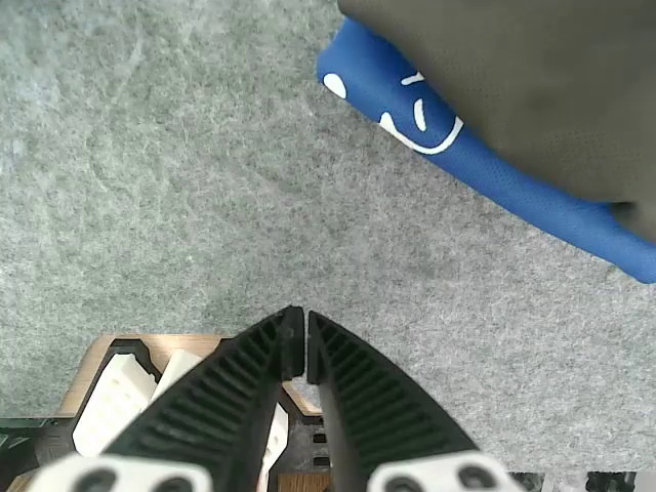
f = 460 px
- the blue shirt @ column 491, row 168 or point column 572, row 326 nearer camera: The blue shirt @ column 491, row 168
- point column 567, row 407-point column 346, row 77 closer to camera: Point column 346, row 77
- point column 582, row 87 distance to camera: 13 cm
